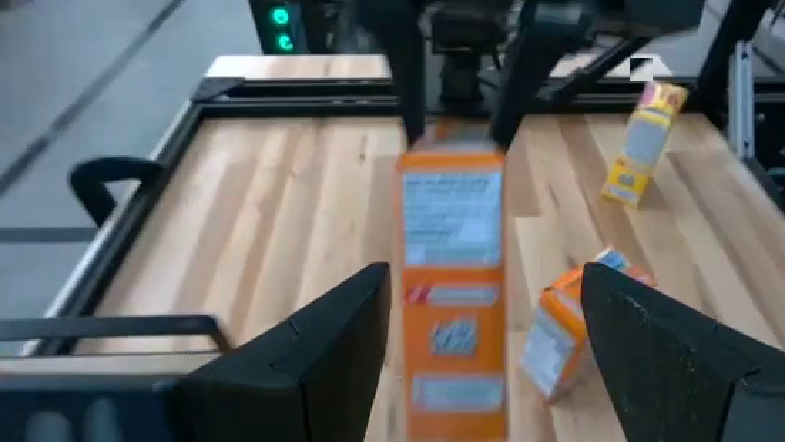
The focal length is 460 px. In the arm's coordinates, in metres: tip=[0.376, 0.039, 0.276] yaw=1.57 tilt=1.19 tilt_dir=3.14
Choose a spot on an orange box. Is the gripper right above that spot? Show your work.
Orange box: pixel (452, 171)
Spot straight below the gripper: below the image
Gap right in the image ~ -0.009 m
Gap up in the image ~ 0.062 m
Image right, in the arm's axes = (cos(yaw), sin(yaw)) = (cos(1.57), sin(1.57)) = (0.001, 1.000)
Image up, in the arm's axes = (-sin(yaw), cos(yaw)) = (-1.000, 0.001)
Move = gap right * image right + gap up * image up = -0.009 * (0.001, 1.000) + 0.062 * (-1.000, 0.001) = (-0.062, -0.009) m
Target = tip + move = (0.376, 0.039) + (-0.062, -0.009) = (0.314, 0.030) m
Length of the move = sqrt((-0.062)**2 + (-0.009)**2) = 0.063 m
Lined up (within 0.02 m)? 0.063 >= 0.02, so no
